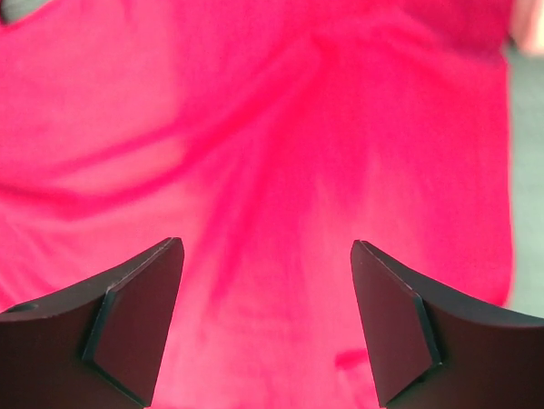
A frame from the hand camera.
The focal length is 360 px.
Going straight from the surface at column 367, row 115 to the surface at column 480, row 401 covers 20.8 cm.
Relative to the camera, the surface at column 418, row 350 sits at a depth of 8.1 cm.
The actual distance between the surface at column 489, row 228 and the surface at column 418, row 350 is close to 19.7 cm.
Looking at the surface at column 367, row 115 and the surface at column 480, row 401, the camera sits closer to the surface at column 480, row 401.
The z-distance from the camera to the surface at column 105, row 374 is 8.1 cm.
Along the camera's viewing axis, the surface at column 463, row 14 is 21.3 cm out.
